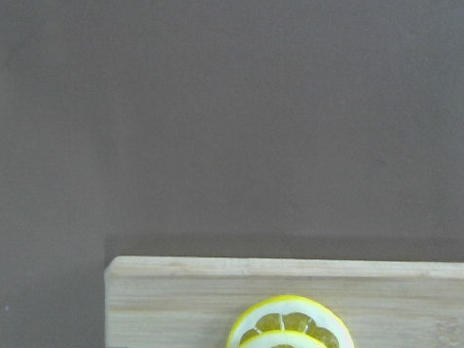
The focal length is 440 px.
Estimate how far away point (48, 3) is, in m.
0.216
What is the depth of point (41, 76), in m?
0.218
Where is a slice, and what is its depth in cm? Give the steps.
Location: (282, 314)
Opposite edges: (236, 321), (341, 321)
Size in the image = 341 − 236 = 105 px
True size ≈ 4.7 cm
Depth = focal length × true size ÷ size in the image = 440 × 4.7 ÷ 105 = 19.7 cm
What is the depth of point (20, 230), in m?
0.223
